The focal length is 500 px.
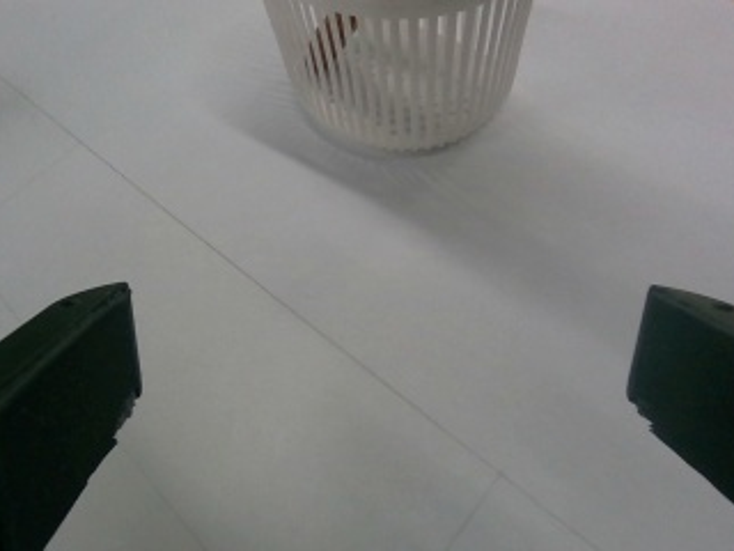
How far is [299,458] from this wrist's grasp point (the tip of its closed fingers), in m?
0.110

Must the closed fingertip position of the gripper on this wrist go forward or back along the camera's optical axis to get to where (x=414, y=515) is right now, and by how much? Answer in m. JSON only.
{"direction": "forward", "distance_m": 0.069}

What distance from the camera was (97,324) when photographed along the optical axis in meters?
0.074

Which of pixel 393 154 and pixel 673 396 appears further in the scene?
pixel 393 154

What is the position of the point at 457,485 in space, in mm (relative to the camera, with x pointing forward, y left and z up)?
(185, -33, -77)

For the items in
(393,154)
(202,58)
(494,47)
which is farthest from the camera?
(202,58)

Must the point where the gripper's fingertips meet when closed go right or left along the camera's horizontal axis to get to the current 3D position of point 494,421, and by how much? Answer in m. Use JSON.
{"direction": "right", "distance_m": 0.047}

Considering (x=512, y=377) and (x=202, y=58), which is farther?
(x=202, y=58)

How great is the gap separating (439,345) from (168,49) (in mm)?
286

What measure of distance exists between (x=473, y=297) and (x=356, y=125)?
4.17 inches

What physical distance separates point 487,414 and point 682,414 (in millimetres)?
118

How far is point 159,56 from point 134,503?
291 millimetres

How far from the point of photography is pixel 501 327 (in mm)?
214

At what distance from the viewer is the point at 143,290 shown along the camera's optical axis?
244 millimetres

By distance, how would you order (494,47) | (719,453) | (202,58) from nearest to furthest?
(719,453)
(494,47)
(202,58)

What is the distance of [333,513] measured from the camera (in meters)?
0.185

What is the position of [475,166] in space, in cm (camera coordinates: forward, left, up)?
(25.9, -5.5, 5.6)

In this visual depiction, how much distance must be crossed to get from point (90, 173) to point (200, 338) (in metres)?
0.143

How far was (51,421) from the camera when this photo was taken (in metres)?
0.063

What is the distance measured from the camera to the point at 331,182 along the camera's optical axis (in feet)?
0.867

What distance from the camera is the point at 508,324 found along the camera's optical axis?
21.4 cm

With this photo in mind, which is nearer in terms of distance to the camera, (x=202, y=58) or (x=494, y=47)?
(x=494, y=47)

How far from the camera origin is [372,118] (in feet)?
0.807

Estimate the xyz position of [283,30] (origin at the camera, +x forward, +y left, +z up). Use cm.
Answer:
(23.5, 4.0, 11.7)

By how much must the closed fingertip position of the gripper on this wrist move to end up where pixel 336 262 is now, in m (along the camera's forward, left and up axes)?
(0.126, 0.017, 0.012)

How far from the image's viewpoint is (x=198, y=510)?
0.623ft

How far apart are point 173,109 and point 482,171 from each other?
0.197 metres
